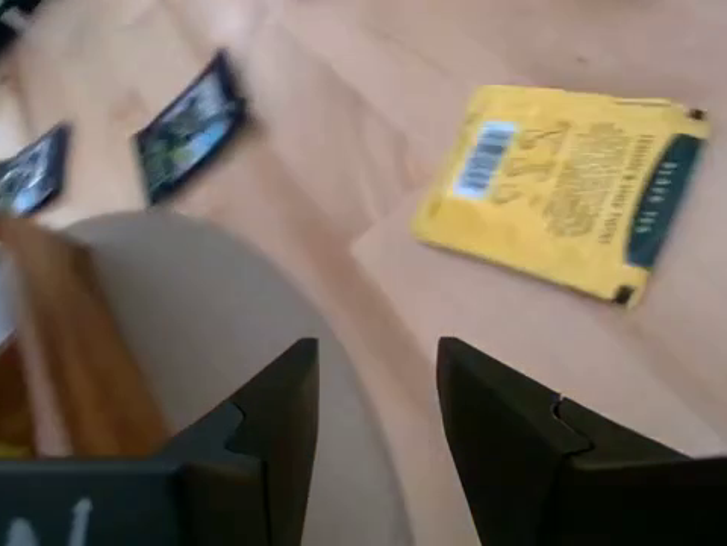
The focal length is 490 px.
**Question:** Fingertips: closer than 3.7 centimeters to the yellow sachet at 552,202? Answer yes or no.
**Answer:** no

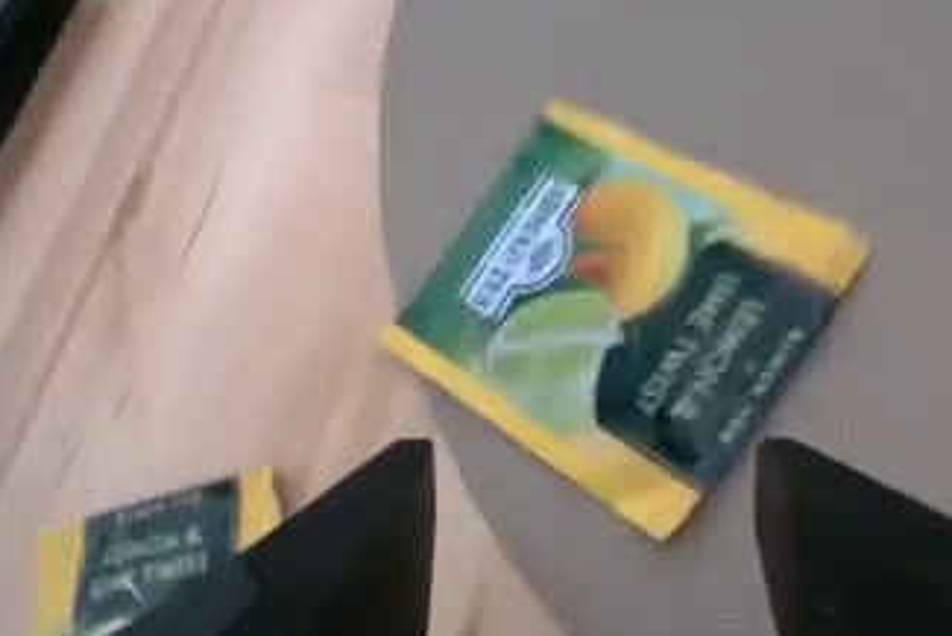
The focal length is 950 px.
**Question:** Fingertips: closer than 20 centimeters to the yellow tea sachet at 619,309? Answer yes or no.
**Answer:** yes

